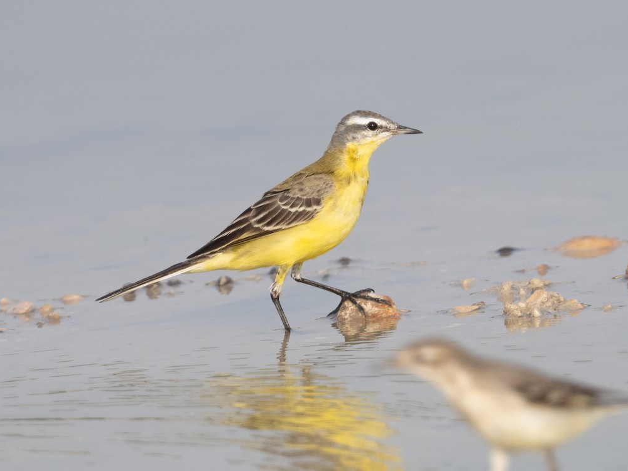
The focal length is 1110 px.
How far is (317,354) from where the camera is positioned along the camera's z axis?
820cm

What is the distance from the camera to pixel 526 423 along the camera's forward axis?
4.34 metres

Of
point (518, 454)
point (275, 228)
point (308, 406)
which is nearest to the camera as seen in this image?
point (518, 454)

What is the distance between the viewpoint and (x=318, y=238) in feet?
33.7

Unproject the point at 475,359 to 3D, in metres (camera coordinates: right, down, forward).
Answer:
(0.66, 0.51, 4.55)

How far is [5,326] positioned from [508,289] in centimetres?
466

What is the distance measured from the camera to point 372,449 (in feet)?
18.3

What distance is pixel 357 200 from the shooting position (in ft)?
34.4

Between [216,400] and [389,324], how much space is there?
2.61 meters

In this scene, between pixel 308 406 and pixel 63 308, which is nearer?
pixel 308 406

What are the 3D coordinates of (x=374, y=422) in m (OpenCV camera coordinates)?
(0.33, 1.02, 6.04)

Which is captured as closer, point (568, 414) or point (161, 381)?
point (568, 414)

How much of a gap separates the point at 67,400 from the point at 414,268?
5179mm

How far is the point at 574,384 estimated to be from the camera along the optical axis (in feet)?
14.3

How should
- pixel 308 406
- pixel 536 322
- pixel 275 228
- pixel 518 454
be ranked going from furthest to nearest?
pixel 275 228
pixel 536 322
pixel 308 406
pixel 518 454

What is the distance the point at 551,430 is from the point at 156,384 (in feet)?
12.1

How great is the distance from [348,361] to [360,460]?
2270 mm

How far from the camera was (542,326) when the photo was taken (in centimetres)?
822

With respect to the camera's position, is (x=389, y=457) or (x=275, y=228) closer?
(x=389, y=457)

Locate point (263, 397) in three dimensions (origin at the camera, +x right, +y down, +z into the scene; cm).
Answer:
(-32, 101, 695)

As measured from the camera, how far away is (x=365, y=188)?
10.7m

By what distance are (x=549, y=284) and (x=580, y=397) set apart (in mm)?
5868

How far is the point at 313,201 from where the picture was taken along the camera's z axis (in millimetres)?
10297
